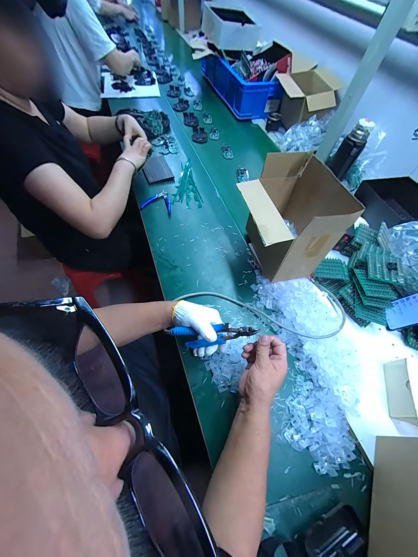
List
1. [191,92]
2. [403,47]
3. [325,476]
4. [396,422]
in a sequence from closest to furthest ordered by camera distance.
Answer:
[325,476], [396,422], [403,47], [191,92]

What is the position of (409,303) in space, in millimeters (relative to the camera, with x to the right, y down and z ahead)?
(502, 68, 508)

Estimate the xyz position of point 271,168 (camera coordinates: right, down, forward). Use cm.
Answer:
(16.0, -27.4, 56.0)

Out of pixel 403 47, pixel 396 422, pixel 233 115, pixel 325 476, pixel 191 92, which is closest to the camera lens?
pixel 325 476

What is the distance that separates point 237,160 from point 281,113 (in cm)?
41.9

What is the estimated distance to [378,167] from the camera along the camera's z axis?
88.6cm

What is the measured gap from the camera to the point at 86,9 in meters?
0.82

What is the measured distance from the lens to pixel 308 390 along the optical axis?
0.44m

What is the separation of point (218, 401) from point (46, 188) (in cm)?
63.2

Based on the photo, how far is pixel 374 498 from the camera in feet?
1.07

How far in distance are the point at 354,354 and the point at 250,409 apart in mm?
285

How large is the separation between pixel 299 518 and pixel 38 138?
102.8cm

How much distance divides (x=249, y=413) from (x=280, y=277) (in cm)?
35.8

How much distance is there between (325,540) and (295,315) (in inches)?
16.05

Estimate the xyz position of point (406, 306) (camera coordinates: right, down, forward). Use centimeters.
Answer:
(49.8, 7.7, 51.0)

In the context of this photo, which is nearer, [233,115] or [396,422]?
[396,422]

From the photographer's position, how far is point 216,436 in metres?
0.39

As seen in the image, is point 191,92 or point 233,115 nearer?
point 233,115

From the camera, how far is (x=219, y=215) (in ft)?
2.42

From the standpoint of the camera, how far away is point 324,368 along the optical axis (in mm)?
443

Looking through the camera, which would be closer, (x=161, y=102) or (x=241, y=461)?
(x=241, y=461)

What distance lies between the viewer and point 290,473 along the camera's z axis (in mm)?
364

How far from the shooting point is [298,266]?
0.55 meters
